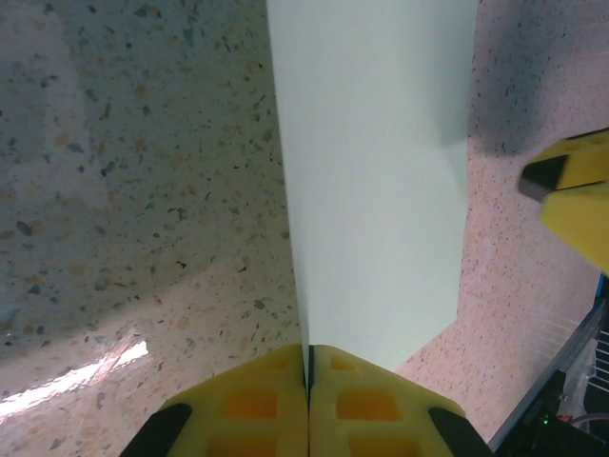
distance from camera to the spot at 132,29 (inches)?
3.5 inches, roughly.

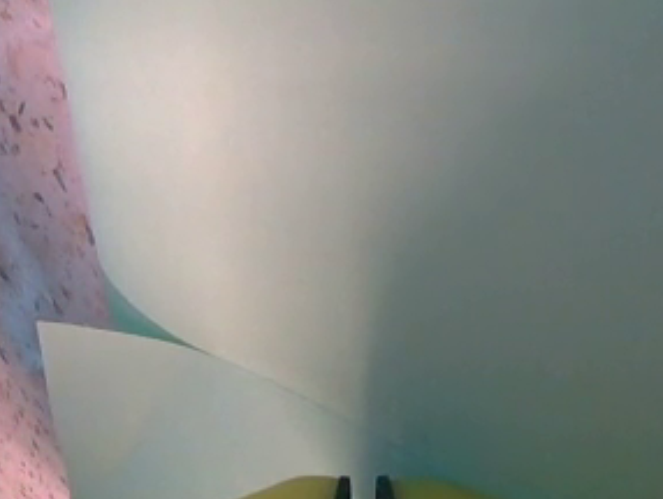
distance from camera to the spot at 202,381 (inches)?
4.7 inches, roughly.

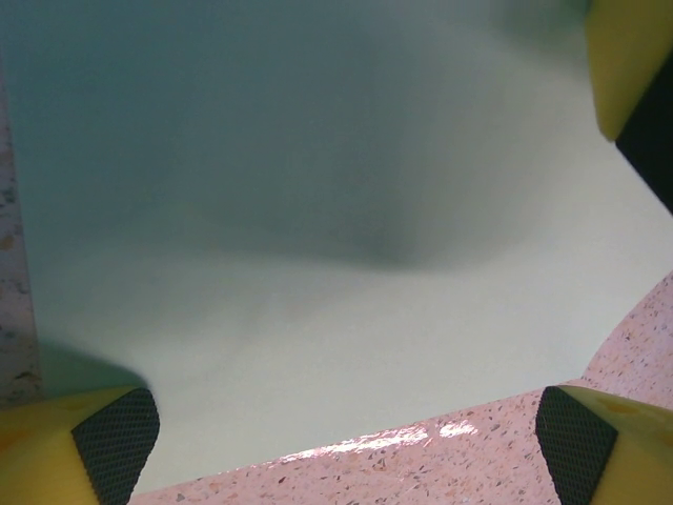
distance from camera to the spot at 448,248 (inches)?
4.5 inches, roughly.

